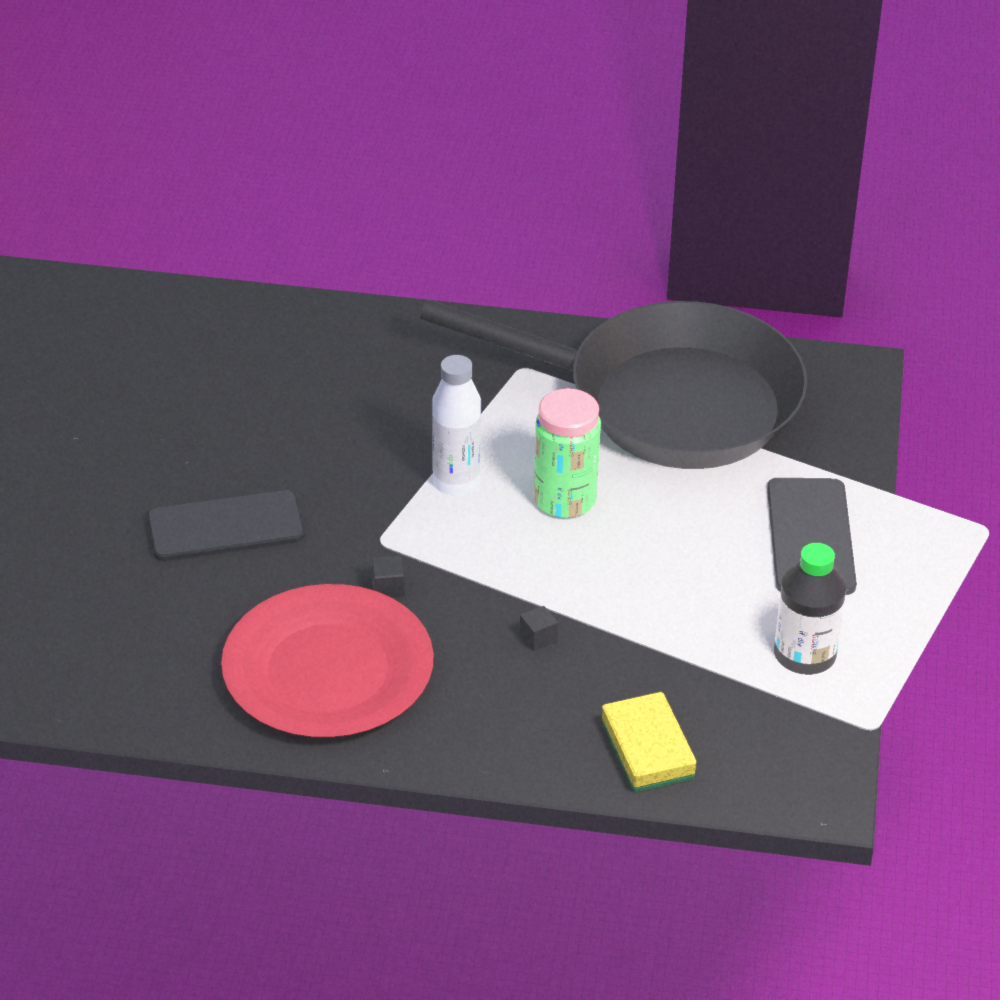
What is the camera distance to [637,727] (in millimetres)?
2402

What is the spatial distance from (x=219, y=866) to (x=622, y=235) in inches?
55.95

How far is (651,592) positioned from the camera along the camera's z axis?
2.561 metres

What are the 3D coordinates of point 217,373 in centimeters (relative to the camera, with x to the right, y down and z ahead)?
(-29.6, -13.3, 279.7)

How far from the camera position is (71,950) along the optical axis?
127.20 inches

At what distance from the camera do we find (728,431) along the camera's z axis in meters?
2.729

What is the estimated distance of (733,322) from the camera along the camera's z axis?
9.224 feet

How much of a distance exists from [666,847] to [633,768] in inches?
40.10

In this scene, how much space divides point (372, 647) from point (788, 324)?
1779 millimetres

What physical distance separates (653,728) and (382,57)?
249.4 cm

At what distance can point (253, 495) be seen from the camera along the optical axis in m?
2.646

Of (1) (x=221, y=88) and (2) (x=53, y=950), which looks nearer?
(2) (x=53, y=950)

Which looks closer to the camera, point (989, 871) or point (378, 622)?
point (378, 622)

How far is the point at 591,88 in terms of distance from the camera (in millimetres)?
4606

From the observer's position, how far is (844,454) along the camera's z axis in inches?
106.88

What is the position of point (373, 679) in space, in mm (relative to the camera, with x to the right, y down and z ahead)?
(-117, 166, 2470)

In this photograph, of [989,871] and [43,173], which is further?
[43,173]
